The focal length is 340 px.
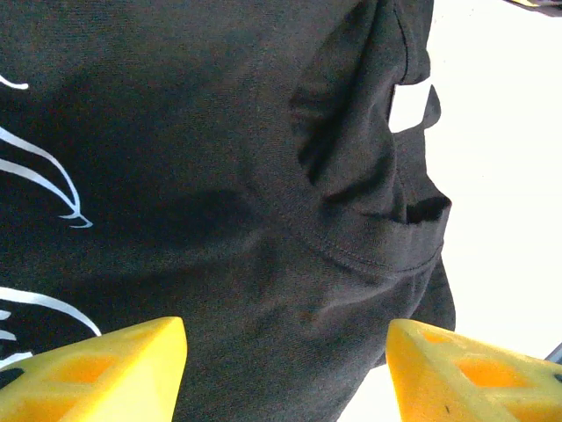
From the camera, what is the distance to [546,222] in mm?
344

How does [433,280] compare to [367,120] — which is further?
[433,280]

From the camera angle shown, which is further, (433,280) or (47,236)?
(433,280)

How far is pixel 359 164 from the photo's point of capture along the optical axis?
0.666 feet

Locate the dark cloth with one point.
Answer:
(219, 176)

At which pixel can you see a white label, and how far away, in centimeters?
(411, 105), 23.0 centimeters

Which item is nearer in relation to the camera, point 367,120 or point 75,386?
point 75,386

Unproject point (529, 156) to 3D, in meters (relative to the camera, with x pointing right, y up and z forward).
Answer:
(0.240, 0.053, 0.328)

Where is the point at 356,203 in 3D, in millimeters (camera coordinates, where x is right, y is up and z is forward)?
(43, 4, 196)

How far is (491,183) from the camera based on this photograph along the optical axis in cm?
29.3

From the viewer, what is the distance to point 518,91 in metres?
0.320

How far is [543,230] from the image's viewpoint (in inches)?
13.36

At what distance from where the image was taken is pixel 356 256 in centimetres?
18.7

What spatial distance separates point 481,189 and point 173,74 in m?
0.257

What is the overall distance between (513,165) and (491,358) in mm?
306

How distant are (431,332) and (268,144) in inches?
4.88

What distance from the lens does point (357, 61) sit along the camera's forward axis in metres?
0.205

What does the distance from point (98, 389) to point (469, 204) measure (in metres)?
0.288

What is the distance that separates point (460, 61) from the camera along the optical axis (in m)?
0.274
